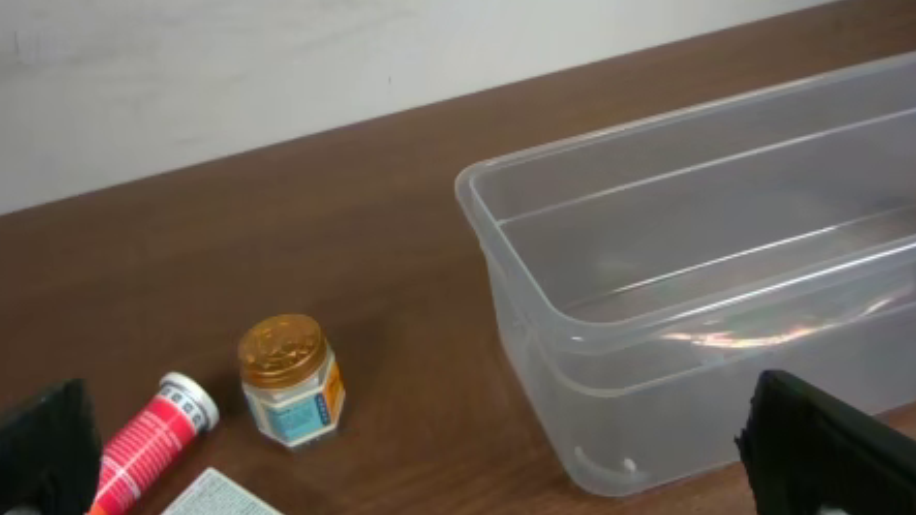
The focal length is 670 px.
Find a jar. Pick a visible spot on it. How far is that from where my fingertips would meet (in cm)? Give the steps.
Where the fingertips would meet: at (422, 411), depth ~ 9.5 cm
Jar: at (288, 383), depth ~ 29.3 cm
Ahead = object depth - fingertip depth = 29.3 - 9.5 = 19.8 cm
Right of the fingertips ~ -6.0 cm
Down from the fingertips ~ 5.8 cm
Straight-line distance = sqrt(ahead**2 + right**2 + down**2) = sqrt(19.8**2 + (-6.0)**2 + 5.8**2) = 21.5 cm
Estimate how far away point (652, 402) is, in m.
0.24
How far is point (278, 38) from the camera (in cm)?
59.2
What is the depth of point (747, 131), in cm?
34.8
